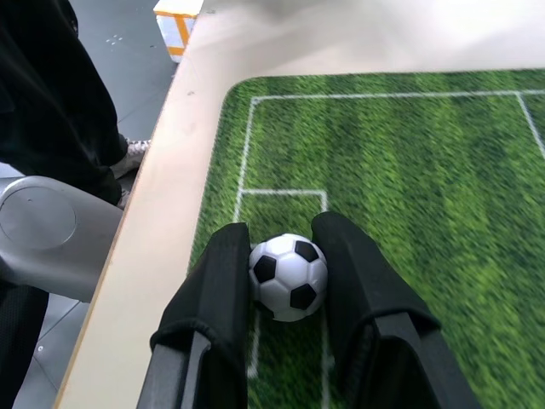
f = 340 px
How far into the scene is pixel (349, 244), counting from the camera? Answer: Approx. 7.8 centimetres
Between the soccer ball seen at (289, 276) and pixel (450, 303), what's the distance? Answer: Approx. 5.2 centimetres
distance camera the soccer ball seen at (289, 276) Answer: Approx. 7.7 centimetres
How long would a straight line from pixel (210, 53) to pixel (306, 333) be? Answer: Approx. 14.7 centimetres
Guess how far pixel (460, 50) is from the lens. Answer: Approx. 15.0 centimetres
